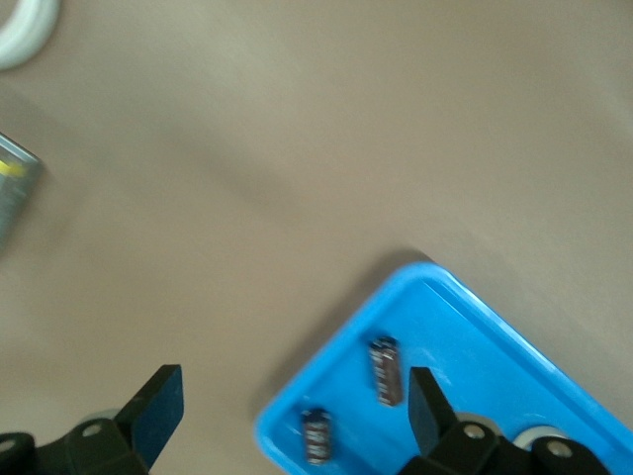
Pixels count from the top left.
the dark brown electrolytic capacitor at (383,348) grasp width = 2.6 centimeters.
the dark brown electrolytic capacitor at (383,348) estimated length = 6.7 centimeters.
camera range to the blue tray at (491,373) = 38.2 centimeters.
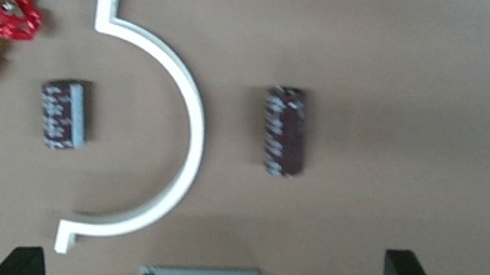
the dark cylindrical capacitor at (62,95) grasp width = 2.8 centimeters.
the dark cylindrical capacitor at (62,95) estimated length = 4.9 centimeters.
camera range to the dark electrolytic capacitor at (283,101) = 41.3 centimeters.
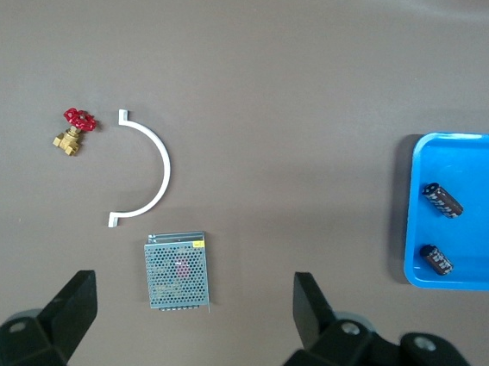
the perforated metal power supply grasp width = 9.8 centimeters.
camera range to the white curved bracket = 54.7 centimeters.
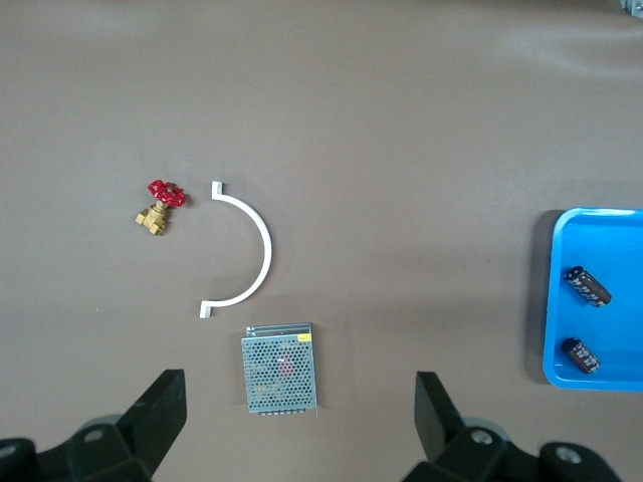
camera range to the blue tray = 57.7 centimeters.
